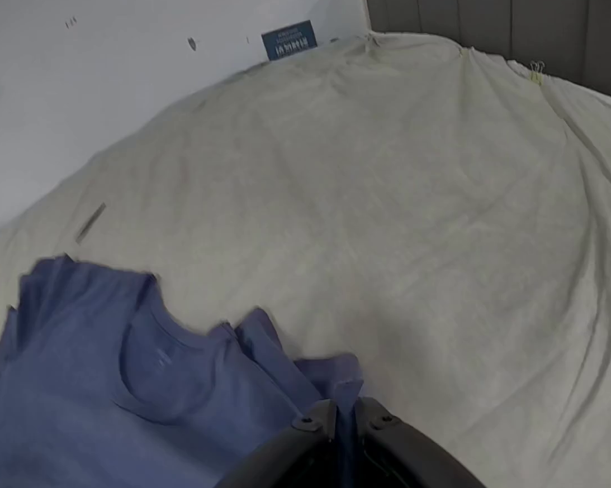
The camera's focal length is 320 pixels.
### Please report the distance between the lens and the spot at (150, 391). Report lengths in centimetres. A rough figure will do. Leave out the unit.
23

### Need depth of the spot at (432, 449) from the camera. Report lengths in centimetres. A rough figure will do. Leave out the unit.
6

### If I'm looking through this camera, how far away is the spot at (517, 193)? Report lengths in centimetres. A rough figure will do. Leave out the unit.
26

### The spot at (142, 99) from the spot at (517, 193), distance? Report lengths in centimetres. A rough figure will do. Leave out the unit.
111

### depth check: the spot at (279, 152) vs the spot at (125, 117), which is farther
spot at (125, 117)

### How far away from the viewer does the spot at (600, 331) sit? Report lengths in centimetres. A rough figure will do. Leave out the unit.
15

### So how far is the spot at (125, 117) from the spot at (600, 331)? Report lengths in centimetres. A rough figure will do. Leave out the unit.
125

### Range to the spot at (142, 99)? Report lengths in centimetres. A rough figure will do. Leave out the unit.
93

